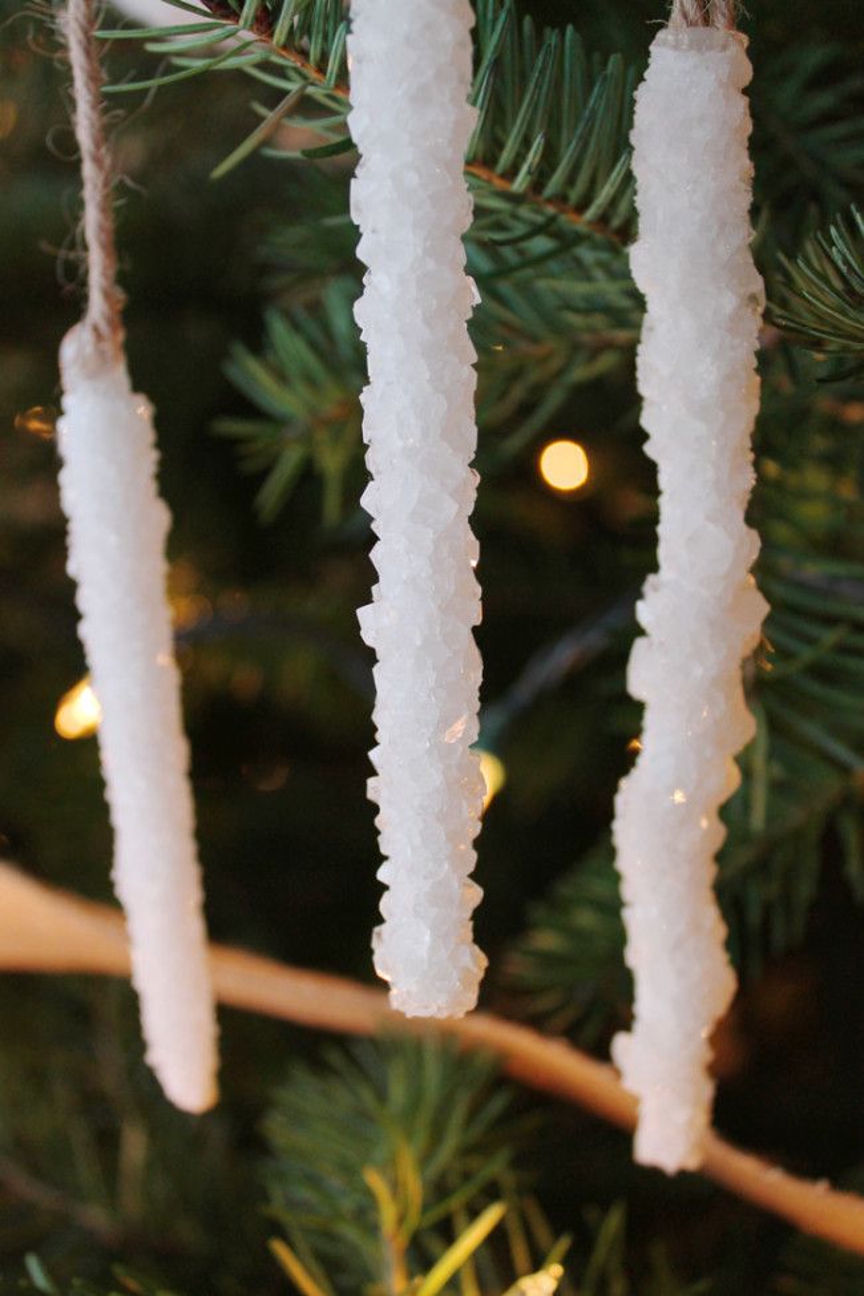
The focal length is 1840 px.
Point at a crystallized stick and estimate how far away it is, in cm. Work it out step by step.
Position in the image: (693, 569)
Opposite edges: (669, 1167), (701, 27)
Size in the image = √((701 − 669)² + (1167 − 27)²) = 1140 px
Actual size ≈ 13.0 cm
Depth = focal length × actual size / size in the image = 1840 × 13.0 / 1140 = 21.0 cm
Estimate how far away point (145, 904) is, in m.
0.240
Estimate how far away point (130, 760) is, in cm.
23.7
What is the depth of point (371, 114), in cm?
19.1
